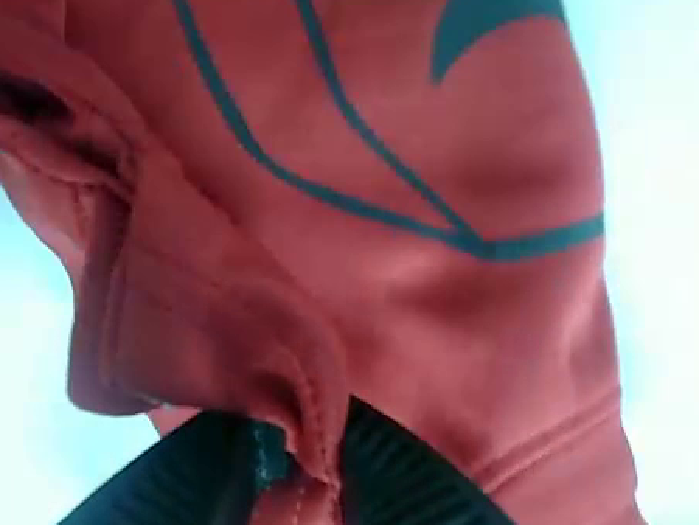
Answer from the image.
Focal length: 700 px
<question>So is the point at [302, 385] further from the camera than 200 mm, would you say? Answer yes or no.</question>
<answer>no</answer>
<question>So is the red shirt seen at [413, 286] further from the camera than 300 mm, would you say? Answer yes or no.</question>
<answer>no</answer>
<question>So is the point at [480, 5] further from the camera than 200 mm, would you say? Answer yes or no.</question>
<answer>no</answer>
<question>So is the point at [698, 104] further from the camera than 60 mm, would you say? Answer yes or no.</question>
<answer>yes</answer>
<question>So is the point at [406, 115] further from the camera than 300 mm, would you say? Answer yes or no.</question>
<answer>no</answer>
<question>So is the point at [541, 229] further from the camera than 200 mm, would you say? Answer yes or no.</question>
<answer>no</answer>
